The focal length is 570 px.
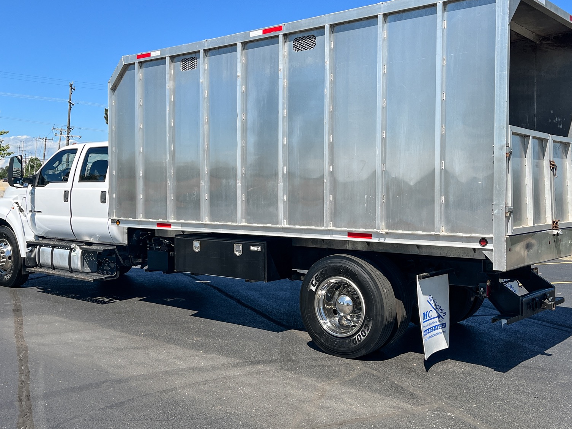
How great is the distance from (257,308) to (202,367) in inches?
109

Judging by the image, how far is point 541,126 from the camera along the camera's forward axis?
22.8 ft

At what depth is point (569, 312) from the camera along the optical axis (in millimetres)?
8220

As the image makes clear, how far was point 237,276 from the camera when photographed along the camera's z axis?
690 cm

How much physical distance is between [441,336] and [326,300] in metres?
1.25

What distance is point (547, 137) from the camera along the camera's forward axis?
5769 mm

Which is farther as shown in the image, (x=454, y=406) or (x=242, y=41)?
(x=242, y=41)

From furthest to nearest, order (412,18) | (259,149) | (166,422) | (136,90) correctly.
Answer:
(136,90), (259,149), (412,18), (166,422)

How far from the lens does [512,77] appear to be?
7055mm

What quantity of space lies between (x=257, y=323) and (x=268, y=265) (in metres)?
1.25

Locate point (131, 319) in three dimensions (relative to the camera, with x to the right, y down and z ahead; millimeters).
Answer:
(-2107, 1430, 7831)

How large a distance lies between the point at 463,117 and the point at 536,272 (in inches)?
98.1

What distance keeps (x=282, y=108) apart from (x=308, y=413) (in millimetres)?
3317

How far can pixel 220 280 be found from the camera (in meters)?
10.9

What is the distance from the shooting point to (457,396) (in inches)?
193

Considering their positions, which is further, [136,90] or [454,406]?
[136,90]

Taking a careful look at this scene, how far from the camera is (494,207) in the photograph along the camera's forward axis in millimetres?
4994

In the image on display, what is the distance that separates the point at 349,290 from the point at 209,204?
2150mm

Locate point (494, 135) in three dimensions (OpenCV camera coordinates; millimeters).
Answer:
(1832, -691, 4992)

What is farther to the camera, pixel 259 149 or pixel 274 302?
pixel 274 302

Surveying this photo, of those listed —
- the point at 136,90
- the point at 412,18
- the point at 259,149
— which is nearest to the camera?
the point at 412,18

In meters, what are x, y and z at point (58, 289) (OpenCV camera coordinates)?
(-4.02, 1.32, 10.10)

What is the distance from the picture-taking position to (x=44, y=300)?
29.7ft
